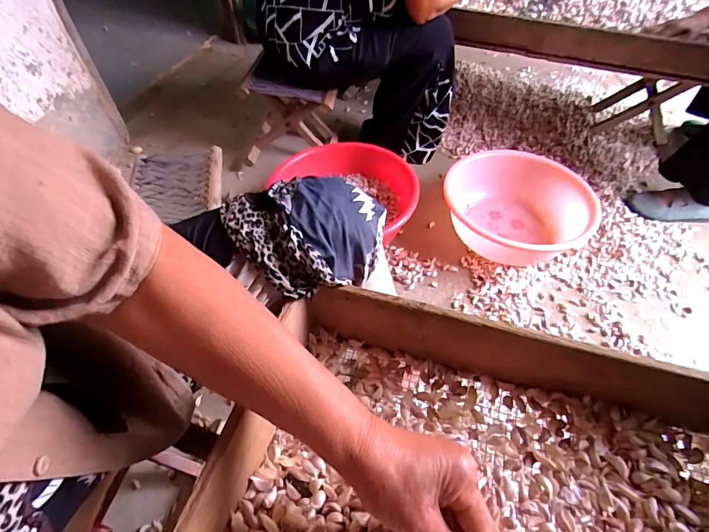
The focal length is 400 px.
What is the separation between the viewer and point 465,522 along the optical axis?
0.297 metres

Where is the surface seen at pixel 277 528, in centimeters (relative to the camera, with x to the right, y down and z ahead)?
(-7.1, 24.1, 36.5)

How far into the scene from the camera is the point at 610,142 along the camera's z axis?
126.5 cm

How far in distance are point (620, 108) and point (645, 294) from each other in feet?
2.514

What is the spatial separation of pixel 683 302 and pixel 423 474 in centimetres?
94.3

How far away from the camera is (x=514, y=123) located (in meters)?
1.334

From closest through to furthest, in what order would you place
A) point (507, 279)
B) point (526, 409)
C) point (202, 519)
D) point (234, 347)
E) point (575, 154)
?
point (234, 347)
point (202, 519)
point (526, 409)
point (507, 279)
point (575, 154)

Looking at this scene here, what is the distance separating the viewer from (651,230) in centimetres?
103.8

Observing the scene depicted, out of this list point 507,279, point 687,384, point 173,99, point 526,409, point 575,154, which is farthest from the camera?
point 173,99

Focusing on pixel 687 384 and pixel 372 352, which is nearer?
pixel 687 384

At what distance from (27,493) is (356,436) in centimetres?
23.5

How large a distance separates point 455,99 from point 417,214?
0.608 metres

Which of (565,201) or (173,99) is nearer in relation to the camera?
(565,201)

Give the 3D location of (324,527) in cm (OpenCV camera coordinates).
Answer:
(-2.8, 24.4, 37.1)

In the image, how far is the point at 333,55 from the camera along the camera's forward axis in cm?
100.9

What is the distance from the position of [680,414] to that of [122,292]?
520 millimetres

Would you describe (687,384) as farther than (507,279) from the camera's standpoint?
No

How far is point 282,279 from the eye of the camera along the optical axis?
0.397m

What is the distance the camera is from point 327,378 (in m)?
0.313

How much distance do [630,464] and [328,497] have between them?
0.303m

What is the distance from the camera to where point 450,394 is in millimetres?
454

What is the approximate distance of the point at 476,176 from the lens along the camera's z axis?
109.4 cm

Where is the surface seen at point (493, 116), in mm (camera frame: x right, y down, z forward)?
(473, -508, 1354)
